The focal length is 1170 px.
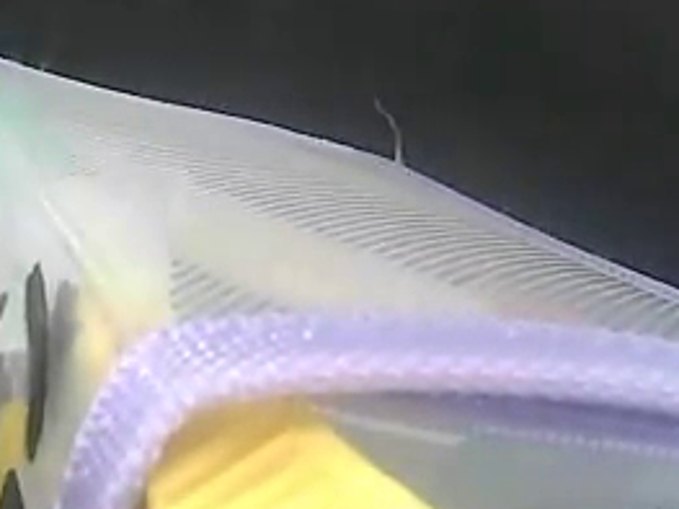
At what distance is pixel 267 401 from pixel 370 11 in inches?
9.19

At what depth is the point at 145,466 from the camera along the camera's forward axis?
0.349 feet

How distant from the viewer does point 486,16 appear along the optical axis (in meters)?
0.344

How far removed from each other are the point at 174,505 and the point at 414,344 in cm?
2.9

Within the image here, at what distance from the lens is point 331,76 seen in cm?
32.6

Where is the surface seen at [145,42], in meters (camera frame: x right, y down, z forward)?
(-0.051, -0.056, 0.306)

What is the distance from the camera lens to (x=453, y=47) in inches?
13.38

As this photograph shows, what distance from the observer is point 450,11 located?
1.114 ft

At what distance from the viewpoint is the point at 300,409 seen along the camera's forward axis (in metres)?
0.114

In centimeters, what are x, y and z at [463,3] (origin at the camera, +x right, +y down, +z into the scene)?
(3.6, -7.2, 34.1)

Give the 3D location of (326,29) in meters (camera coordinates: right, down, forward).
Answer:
(-0.003, -0.063, 0.325)

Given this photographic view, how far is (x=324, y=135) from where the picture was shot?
325 mm

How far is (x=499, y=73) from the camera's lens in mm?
345

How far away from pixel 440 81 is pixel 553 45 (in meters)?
0.039

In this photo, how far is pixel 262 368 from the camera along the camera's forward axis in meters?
0.111
